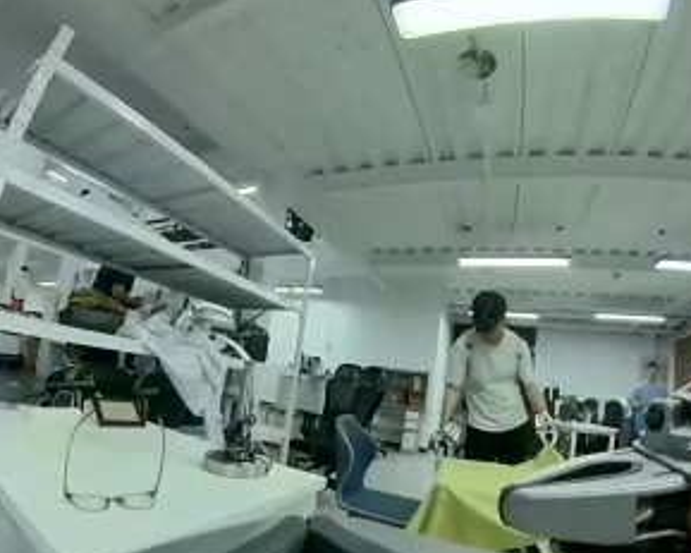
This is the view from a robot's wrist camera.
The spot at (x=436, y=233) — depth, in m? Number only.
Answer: 4.41
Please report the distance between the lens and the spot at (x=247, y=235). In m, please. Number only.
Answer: 2.27
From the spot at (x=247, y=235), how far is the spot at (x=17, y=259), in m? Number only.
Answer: 4.84
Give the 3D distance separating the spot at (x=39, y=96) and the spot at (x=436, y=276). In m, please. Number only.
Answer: 4.64
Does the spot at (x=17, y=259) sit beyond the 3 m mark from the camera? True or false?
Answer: true
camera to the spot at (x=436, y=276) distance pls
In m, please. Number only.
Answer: 4.92
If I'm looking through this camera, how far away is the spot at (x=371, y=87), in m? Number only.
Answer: 2.36
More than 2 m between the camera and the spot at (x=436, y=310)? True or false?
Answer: true
